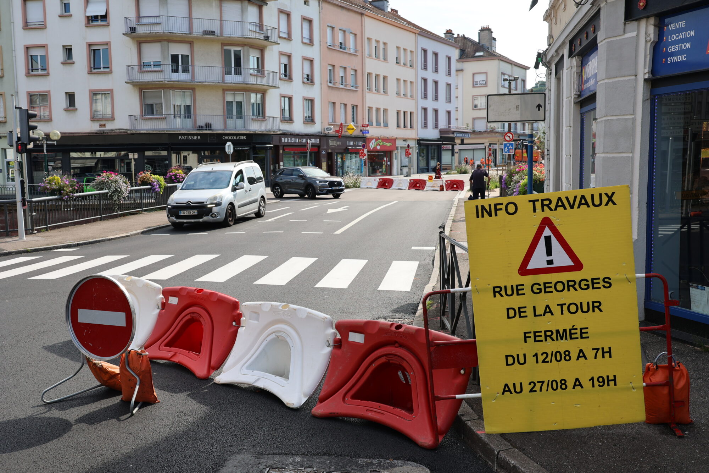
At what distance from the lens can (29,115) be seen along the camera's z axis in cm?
1706

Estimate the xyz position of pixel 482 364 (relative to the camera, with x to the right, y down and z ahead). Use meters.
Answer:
(0.83, 0.83, 4.17)

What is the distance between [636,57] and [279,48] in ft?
137

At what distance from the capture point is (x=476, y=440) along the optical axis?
14.6ft

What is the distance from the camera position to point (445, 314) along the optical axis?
7398mm

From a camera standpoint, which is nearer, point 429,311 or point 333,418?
point 333,418

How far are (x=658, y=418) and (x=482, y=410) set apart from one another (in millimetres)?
1200

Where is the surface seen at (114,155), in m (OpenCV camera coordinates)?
(-15.82, -5.36, 42.47)

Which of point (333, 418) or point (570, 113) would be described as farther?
point (570, 113)

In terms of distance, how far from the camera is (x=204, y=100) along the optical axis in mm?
42625

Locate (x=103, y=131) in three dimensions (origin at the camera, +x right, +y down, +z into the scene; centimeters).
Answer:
(-1645, -687, 4216)

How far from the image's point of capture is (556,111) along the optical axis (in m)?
13.3

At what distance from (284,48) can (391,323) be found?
4419 cm

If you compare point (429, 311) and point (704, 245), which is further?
point (429, 311)

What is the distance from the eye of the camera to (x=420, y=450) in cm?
445

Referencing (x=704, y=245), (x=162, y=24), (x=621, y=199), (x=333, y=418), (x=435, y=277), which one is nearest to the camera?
(x=621, y=199)

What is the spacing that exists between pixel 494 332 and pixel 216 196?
54.4 ft

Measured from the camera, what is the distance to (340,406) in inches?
196

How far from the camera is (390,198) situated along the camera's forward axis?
33406mm

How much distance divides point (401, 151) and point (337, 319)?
57254 millimetres

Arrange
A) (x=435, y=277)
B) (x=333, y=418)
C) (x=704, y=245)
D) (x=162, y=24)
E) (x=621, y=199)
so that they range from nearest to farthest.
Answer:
(x=621, y=199), (x=333, y=418), (x=704, y=245), (x=435, y=277), (x=162, y=24)

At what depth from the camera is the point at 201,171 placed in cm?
2123

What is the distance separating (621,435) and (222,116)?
4097 cm
